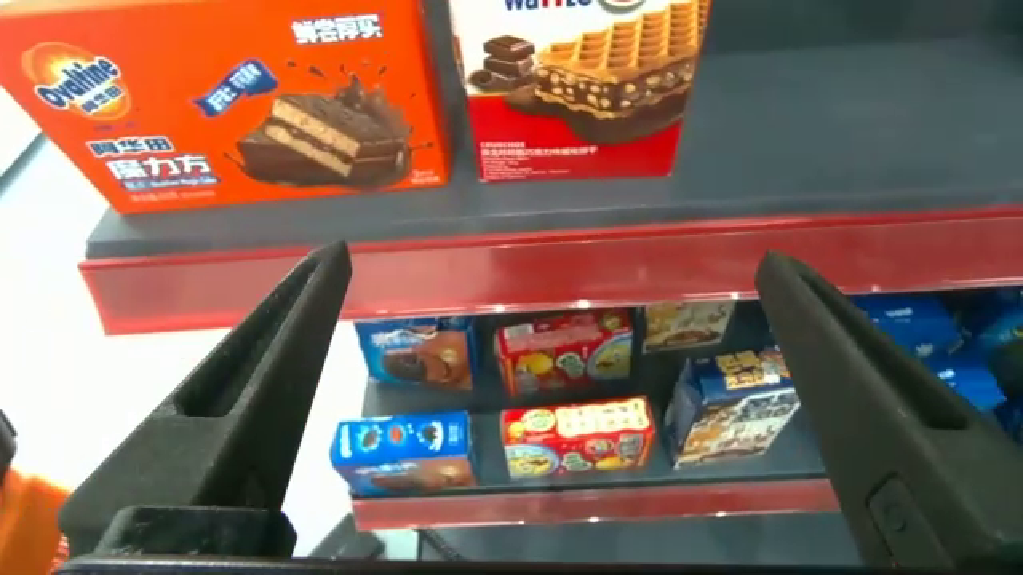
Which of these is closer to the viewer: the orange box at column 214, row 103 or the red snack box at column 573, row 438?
the orange box
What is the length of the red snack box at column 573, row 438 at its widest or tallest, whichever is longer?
0.141 m
